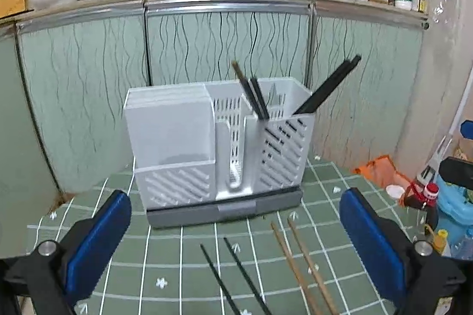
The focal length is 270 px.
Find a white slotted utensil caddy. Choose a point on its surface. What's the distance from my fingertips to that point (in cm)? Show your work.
Where the fingertips would meet: pixel (233, 191), depth ≈ 13.1 cm
White slotted utensil caddy: pixel (201, 145), depth ≈ 32.5 cm
Forward = object depth − fingertip depth = 32.5 − 13.1 = 19.4 cm
Right of the fingertips ≈ -3.9 cm
Down from the fingertips ≈ -0.5 cm
Distance = √(forward² + right² + down²) = √(19.4² + (-3.9)² + (-0.5)²) = 19.8 cm
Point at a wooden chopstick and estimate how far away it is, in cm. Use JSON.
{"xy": [284, 249], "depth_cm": 32.5}
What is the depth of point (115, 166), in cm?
83.3
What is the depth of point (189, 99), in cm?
30.9
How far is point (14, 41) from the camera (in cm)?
58.8
